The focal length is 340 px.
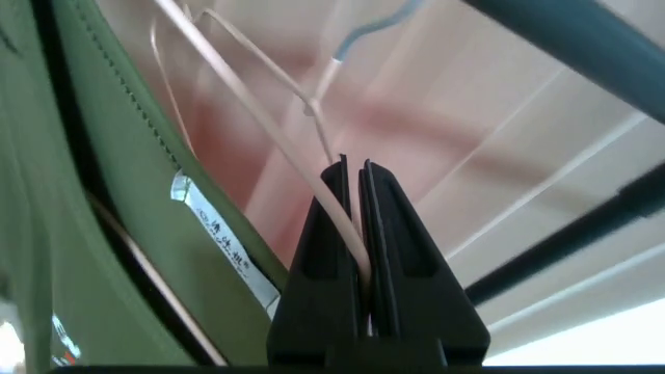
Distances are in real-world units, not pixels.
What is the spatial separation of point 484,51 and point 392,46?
0.331 ft

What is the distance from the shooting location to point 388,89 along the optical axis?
0.398 m

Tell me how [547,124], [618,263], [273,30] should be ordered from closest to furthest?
[273,30] < [547,124] < [618,263]

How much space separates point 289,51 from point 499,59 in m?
0.231

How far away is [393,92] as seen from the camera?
400 mm

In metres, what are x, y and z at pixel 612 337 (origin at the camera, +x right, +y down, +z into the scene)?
(0.734, 0.387, 0.871)

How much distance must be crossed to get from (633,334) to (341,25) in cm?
104.3

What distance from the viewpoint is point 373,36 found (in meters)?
0.347

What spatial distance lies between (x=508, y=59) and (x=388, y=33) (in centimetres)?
14.4

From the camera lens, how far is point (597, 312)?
84.1cm

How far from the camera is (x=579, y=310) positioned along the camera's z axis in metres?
0.849

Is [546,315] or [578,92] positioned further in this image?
[546,315]

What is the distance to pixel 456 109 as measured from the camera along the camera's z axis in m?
0.429

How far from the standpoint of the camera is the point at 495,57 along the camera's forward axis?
369mm

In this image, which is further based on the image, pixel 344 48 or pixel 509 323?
pixel 509 323

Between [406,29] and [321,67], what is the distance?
0.098m

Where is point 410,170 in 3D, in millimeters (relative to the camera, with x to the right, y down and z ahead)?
(124, -27, 520)

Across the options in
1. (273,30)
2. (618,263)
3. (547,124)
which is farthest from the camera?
(618,263)

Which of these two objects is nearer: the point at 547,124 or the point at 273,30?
the point at 273,30

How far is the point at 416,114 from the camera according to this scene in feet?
1.408

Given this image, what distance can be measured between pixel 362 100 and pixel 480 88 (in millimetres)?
142

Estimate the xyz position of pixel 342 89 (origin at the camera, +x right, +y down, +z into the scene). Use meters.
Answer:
(0.014, -0.116, 0.398)

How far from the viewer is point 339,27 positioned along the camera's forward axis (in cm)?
33.7
